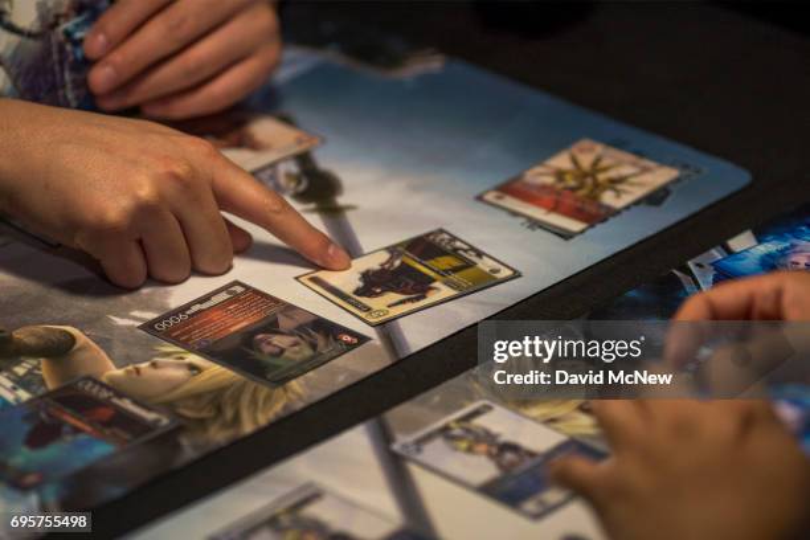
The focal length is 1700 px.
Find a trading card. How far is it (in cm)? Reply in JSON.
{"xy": [254, 332], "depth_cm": 81.6}
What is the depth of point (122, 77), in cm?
96.8
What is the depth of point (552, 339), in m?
0.80
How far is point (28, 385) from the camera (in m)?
0.78
